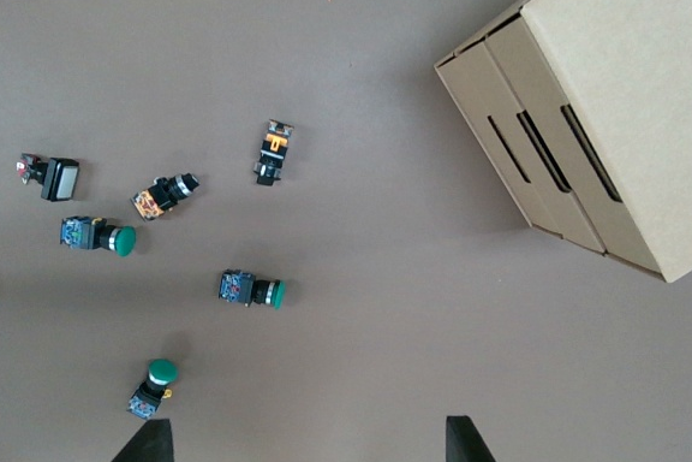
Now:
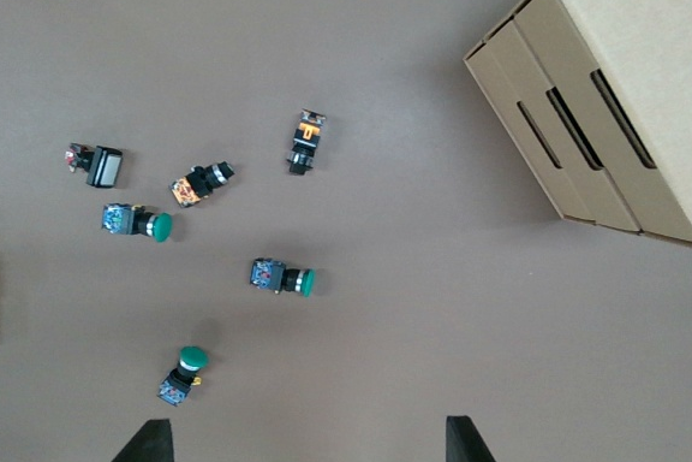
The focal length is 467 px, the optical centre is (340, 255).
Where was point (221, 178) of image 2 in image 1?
[185, 190]
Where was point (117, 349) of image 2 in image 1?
[83, 364]
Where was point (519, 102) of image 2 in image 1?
[490, 117]
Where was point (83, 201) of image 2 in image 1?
[39, 215]
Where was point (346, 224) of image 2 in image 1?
[316, 234]
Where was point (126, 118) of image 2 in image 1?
[82, 127]
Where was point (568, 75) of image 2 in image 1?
[539, 103]
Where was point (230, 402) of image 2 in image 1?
[202, 412]
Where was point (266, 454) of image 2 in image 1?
[240, 461]
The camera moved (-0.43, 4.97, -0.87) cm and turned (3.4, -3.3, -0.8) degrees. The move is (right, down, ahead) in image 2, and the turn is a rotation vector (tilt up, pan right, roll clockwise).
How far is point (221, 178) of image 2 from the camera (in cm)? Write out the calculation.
Match in image 1: (185, 190)
Lens distortion: small
Corrected for the turn = (185, 190) rotated by (-3.4, 3.3, 0.8) degrees = (216, 217)
Shift in y = 217 - 178 = 39 px
Pixels from centre = 217 - 255 = -38 px
Depth = (focal length * move down - pixels from centre * move ahead) / shift = (467 * 4.97 - (-38) * (-0.87)) / 39 = (2320.99 - 33.06) / 39 = 2287.93 / 39 = 58.7 cm
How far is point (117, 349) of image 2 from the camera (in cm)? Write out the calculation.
Match in image 1: (83, 364)
Lens distortion: small
Corrected for the turn = (83, 364) rotated by (-3.4, 3.3, 0.8) degrees = (112, 387)
Shift in y = 387 - 349 = 38 px
Pixels from centre = 387 - 255 = 132 px
Depth = (focal length * move down - pixels from centre * move ahead) / shift = (467 * 4.97 - 132 * (-0.87)) / 38 = (2320.99 - (-114.84)) / 38 = 2435.83 / 38 = 64.1 cm
